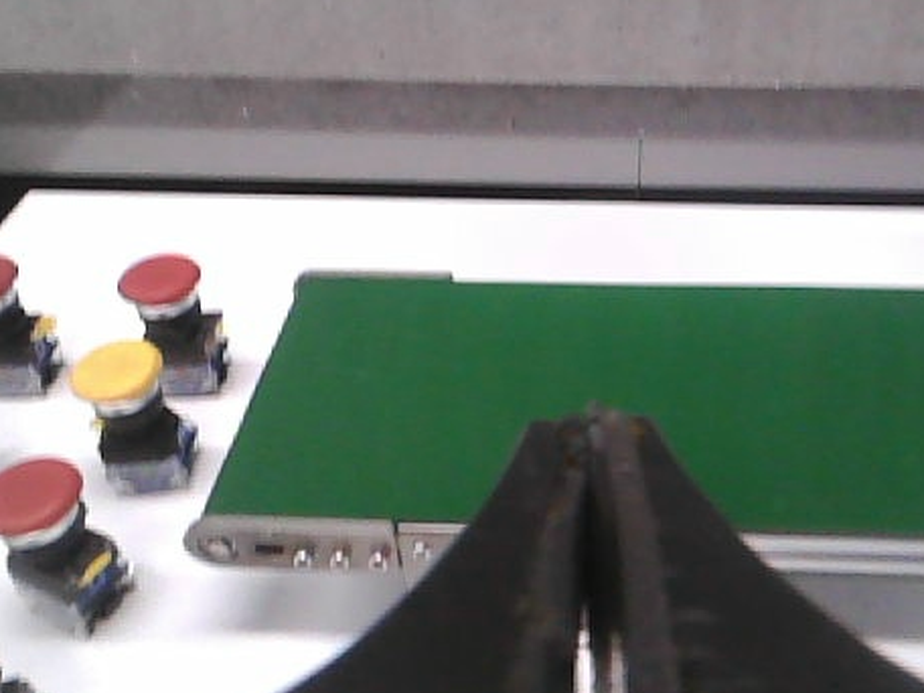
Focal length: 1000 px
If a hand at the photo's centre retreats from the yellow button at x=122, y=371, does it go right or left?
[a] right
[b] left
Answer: a
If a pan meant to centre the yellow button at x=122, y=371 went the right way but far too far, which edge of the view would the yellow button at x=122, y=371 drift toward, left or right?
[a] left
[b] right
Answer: b
